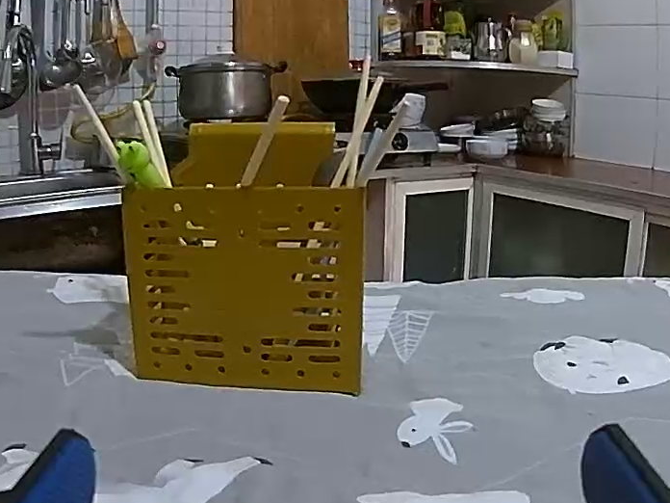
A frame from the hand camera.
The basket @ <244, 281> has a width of 14.9cm.
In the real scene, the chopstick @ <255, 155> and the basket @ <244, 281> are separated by 7.7cm, point to point.
